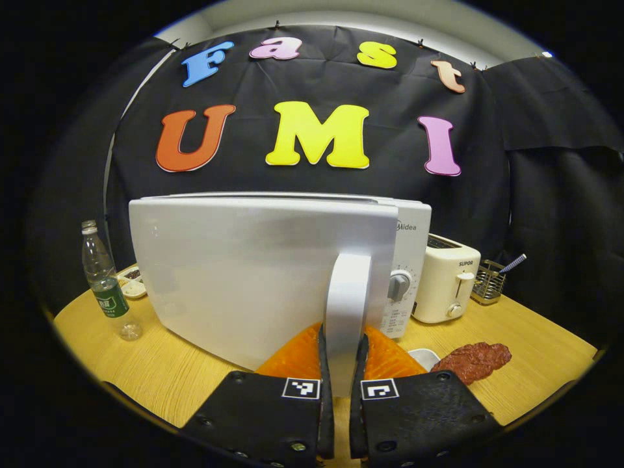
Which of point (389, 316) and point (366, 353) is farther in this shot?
point (389, 316)

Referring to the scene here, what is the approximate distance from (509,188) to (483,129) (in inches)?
12.79

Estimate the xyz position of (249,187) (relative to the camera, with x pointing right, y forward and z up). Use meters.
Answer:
(-0.200, 0.625, 0.165)

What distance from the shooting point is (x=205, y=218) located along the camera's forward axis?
130 mm

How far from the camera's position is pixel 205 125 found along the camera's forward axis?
57.2 centimetres

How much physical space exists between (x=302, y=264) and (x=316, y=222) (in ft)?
0.098

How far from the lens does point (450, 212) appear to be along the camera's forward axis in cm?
62.1

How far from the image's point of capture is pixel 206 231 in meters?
0.133

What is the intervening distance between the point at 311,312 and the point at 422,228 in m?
0.165

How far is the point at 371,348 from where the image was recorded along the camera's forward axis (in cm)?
9.3

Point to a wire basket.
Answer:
(489,283)

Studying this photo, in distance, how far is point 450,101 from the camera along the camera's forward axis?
0.565 m

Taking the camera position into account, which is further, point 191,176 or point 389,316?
point 191,176

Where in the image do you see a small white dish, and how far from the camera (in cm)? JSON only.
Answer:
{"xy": [425, 356], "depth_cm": 19.8}

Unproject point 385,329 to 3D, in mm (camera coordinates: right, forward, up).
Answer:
(101, 257, -158)

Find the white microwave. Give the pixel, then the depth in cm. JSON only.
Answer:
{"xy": [409, 260], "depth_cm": 22.3}

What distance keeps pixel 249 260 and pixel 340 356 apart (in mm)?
88

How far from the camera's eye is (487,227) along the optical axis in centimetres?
61.5

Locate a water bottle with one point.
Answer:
(106,286)

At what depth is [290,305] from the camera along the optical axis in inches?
5.13

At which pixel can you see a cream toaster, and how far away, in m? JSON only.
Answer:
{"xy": [448, 279], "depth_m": 0.267}

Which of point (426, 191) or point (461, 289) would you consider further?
point (426, 191)
